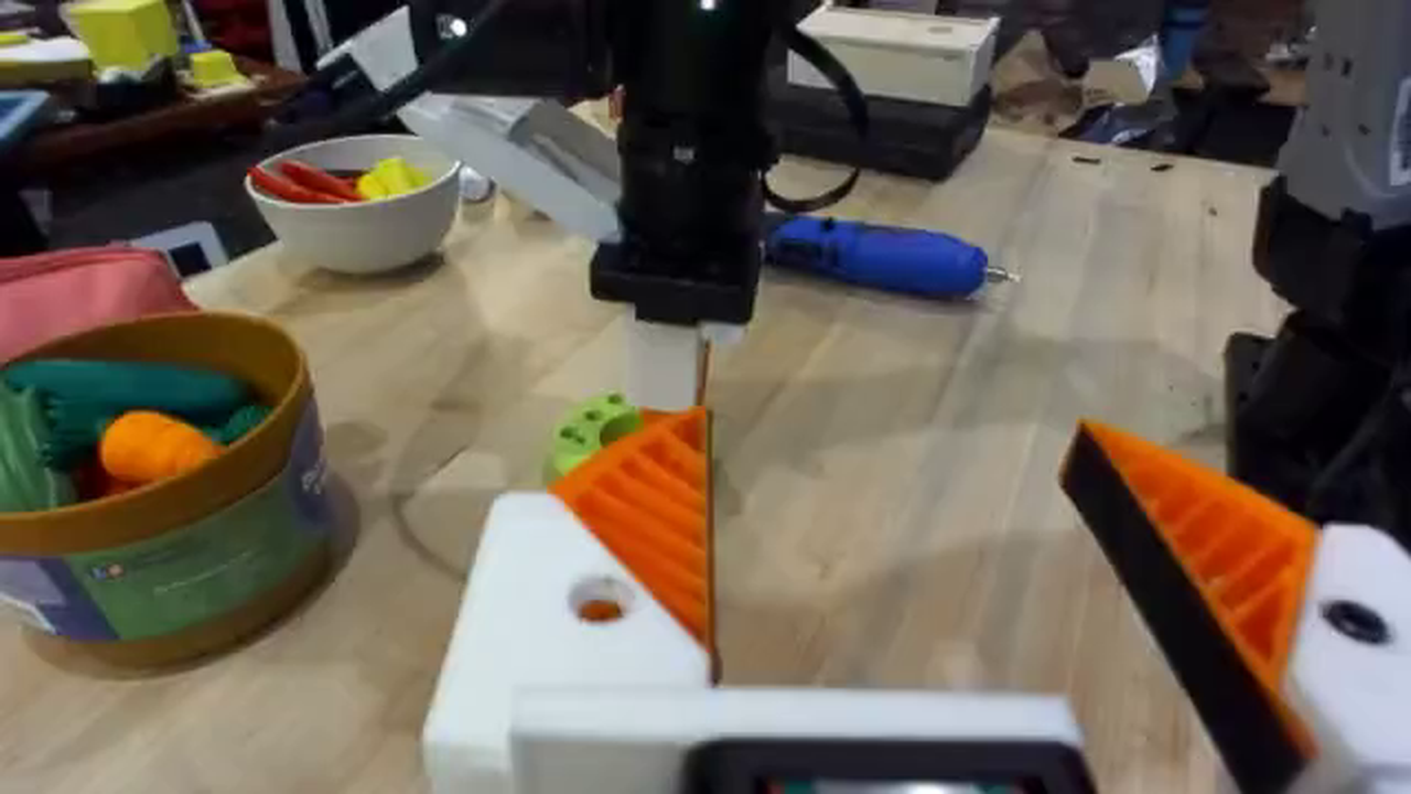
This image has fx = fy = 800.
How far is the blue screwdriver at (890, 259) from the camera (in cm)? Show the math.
Actual size ≈ 4.5 cm
Endpoints: (886, 290), (896, 227)
Size in pixels = √((896 − 886)² + (290 − 227)²) = 64 px
Depth = focal length × actual size / size in pixels = 800 × 4.5 / 64 = 56.2 cm
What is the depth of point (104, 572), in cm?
28.5
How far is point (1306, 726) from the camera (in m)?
0.127
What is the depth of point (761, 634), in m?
0.347
